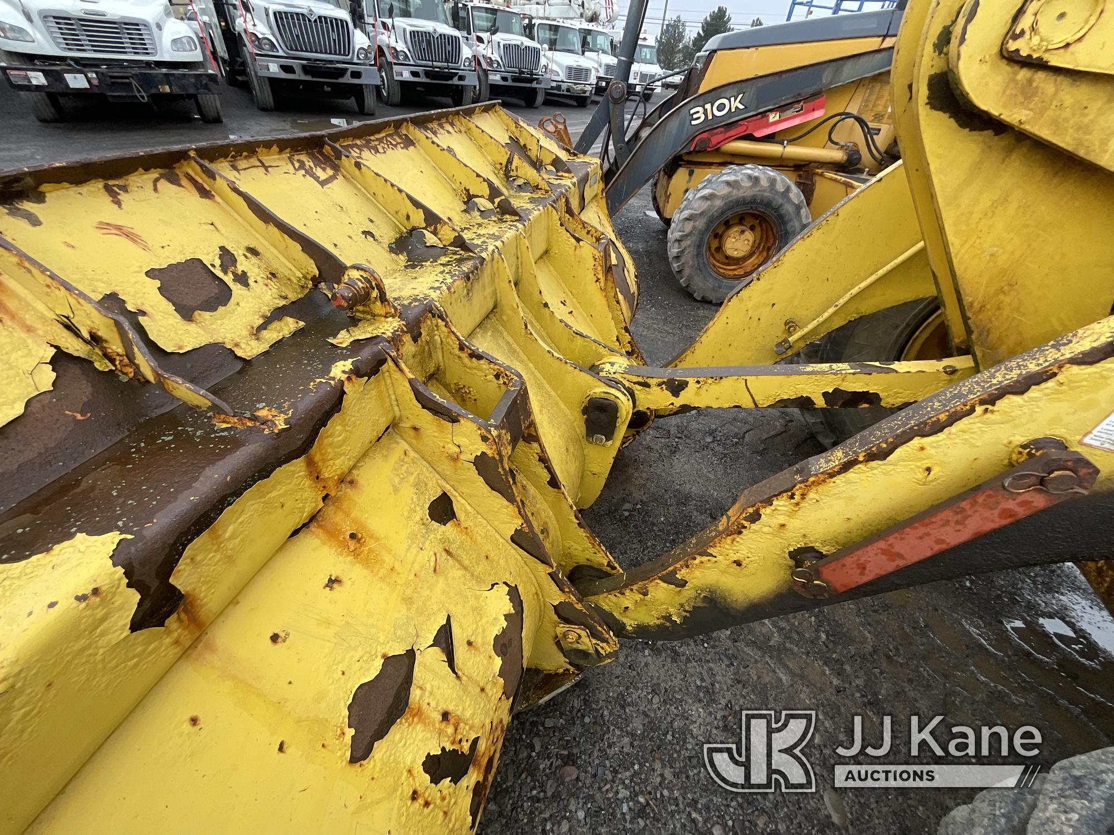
Input: What's the biggest dimension of the loader front tire at x=733, y=228?
Output: 0.93 meters
Input: How far is the wheel rim at x=741, y=244 to the loader front tire at x=733, y=228?
Output: 0.11 meters
Input: Find the depth of the wheel rim at x=741, y=244.
Output: 4.07 meters
Input: the wheel rim at x=741, y=244, width
Output: 0.49 meters
